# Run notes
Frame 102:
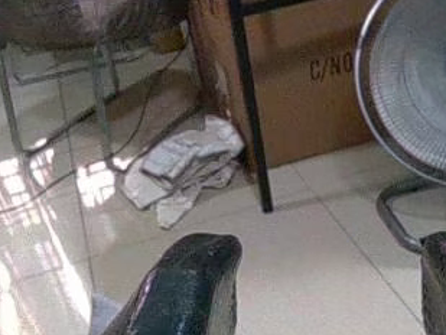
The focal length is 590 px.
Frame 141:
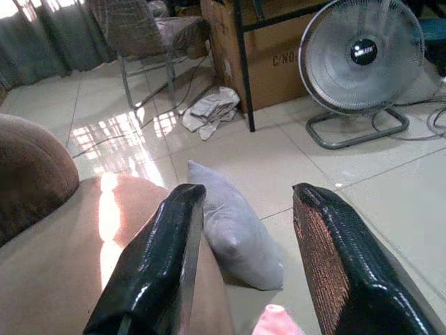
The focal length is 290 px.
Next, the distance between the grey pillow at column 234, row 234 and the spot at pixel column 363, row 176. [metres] About 0.68 m
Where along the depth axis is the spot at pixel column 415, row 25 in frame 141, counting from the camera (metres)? About 1.02 m
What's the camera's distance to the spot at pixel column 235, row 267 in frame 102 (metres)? About 0.10 m
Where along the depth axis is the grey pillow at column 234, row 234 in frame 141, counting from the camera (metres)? About 0.55 m
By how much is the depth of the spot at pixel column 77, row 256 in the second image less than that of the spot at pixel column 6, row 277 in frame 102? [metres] 0.77 m
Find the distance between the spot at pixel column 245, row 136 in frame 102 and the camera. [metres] About 1.37 m
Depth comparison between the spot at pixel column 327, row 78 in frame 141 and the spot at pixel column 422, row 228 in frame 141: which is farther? The spot at pixel column 327, row 78 in frame 141
